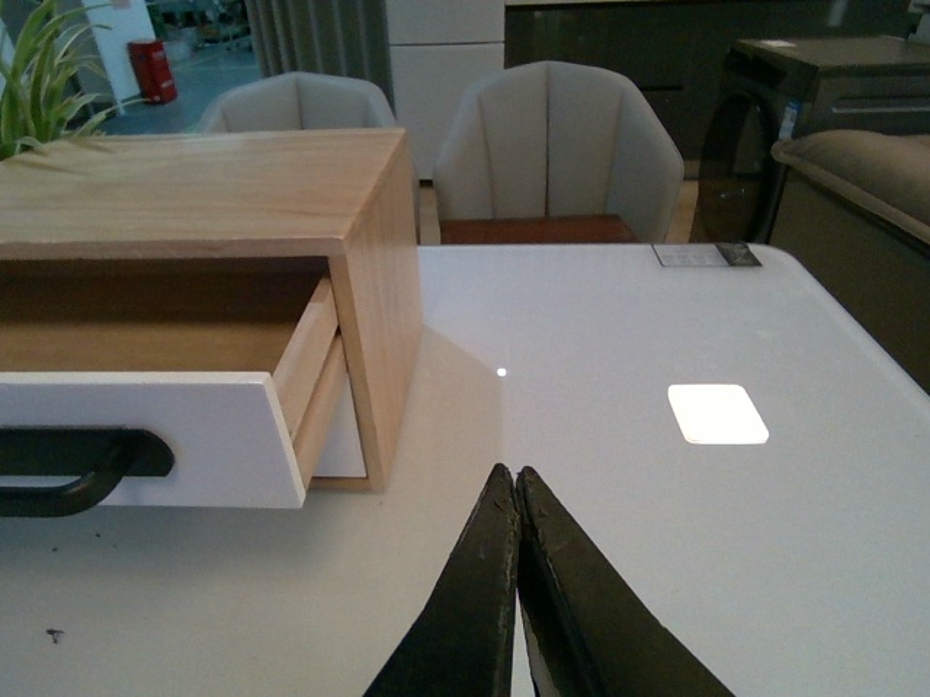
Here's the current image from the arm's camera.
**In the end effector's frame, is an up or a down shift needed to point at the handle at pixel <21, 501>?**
down

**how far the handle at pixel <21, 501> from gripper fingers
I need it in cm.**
around 23.7 centimeters

